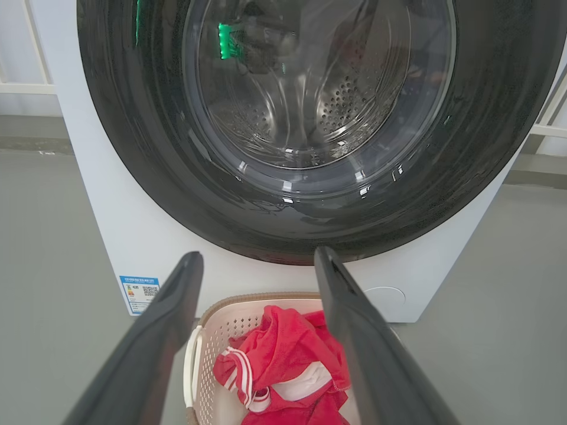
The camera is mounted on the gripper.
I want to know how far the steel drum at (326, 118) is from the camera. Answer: 37.0 centimetres, roughly.
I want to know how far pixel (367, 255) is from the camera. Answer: 42.0 centimetres, roughly.
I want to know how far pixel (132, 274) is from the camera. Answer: 45.3 centimetres, roughly.
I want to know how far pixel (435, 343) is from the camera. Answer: 56.6 centimetres, roughly.
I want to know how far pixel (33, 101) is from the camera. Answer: 90.9 centimetres, roughly.
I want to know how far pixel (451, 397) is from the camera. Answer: 48.4 centimetres, roughly.
